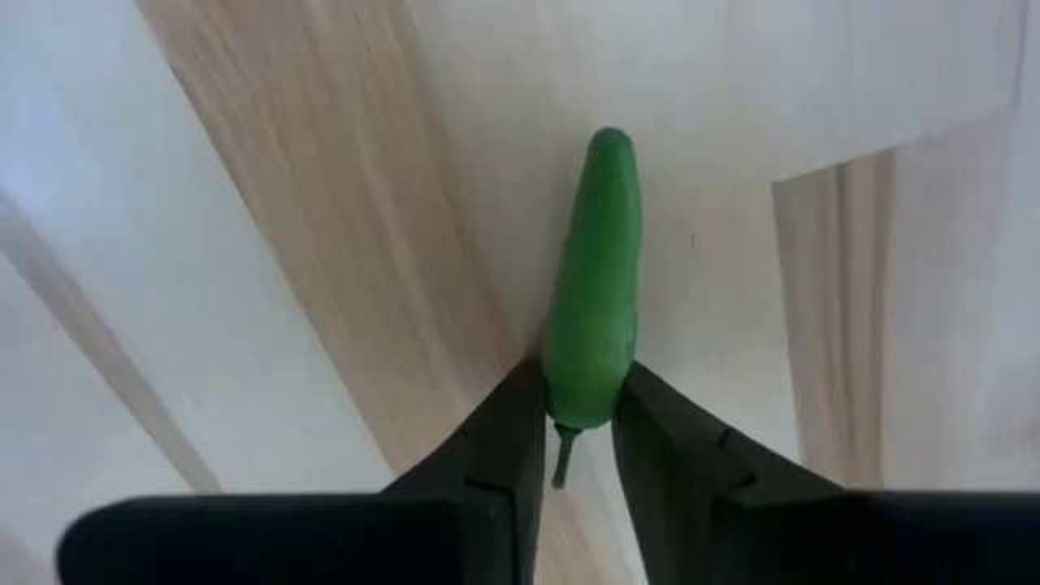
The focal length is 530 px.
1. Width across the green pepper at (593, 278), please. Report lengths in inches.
Approximately 0.6 inches.
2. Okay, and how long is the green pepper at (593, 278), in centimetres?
Maybe 5.3 centimetres.
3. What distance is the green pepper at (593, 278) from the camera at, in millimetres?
I'd estimate 88 millimetres.
